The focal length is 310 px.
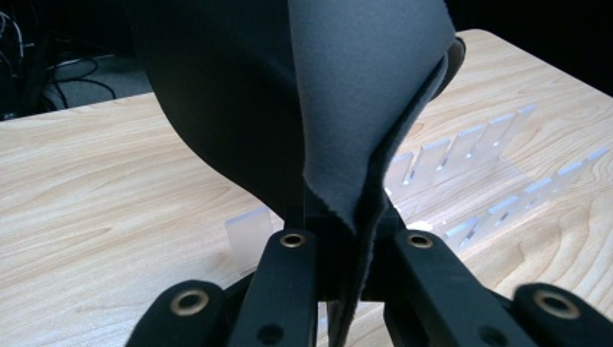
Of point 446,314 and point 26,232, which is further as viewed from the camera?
point 26,232

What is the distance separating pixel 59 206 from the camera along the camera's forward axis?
0.896 ft

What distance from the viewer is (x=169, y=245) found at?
0.300m

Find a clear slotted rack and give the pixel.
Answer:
[469,145]

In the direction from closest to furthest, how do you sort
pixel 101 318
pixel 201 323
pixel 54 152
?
1. pixel 201 323
2. pixel 101 318
3. pixel 54 152

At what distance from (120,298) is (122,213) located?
0.305ft

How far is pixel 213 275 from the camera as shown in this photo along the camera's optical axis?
297 millimetres

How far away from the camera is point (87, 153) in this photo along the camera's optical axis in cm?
33.9

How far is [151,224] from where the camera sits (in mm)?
308

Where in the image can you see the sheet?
[347,109]

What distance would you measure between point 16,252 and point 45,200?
0.057 meters

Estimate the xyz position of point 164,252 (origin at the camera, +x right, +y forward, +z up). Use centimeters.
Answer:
(-13.3, 29.1, -7.3)

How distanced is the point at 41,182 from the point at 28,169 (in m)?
0.019

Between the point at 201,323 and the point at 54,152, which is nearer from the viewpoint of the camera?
the point at 201,323

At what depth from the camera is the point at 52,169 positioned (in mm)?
299

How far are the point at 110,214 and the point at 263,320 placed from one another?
0.982 ft

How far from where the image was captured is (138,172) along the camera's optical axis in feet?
1.164

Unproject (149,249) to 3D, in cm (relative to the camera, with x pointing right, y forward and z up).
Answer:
(-14.3, 28.5, -6.9)

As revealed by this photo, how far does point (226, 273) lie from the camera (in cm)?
30.4
